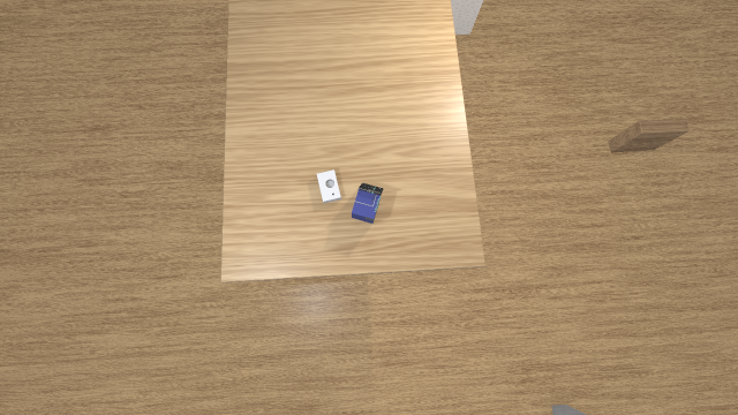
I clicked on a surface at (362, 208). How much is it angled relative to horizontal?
Approximately 1 deg
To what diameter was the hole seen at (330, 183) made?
Approximately 2.6 cm
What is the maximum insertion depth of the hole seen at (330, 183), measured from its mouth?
Approximately 1.5 cm
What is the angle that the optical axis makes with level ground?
Approximately 76 deg
